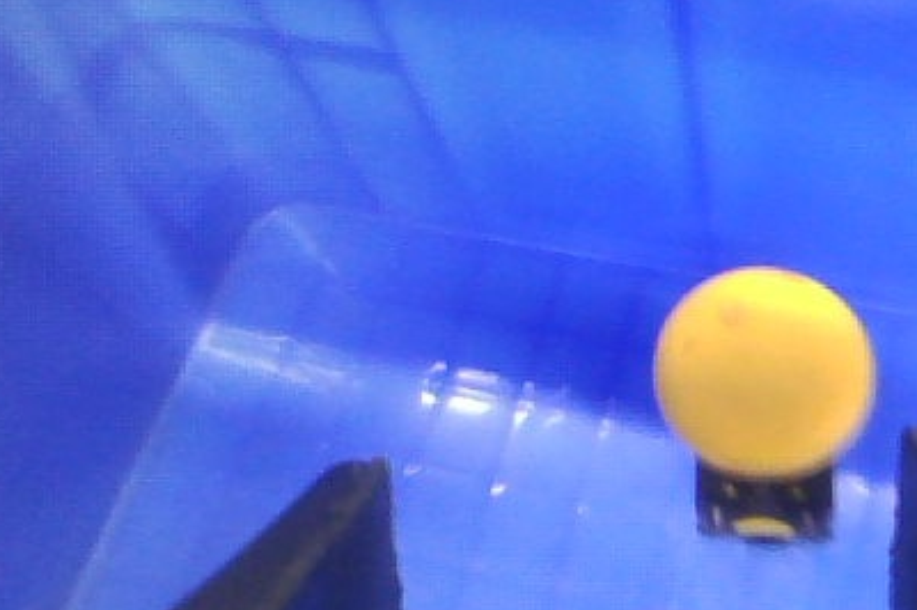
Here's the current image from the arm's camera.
The real-world width of the yellow button located at 762,363 is close to 38 mm.
Along the camera's viewing axis, the yellow button located at 762,363 is 200 mm out.
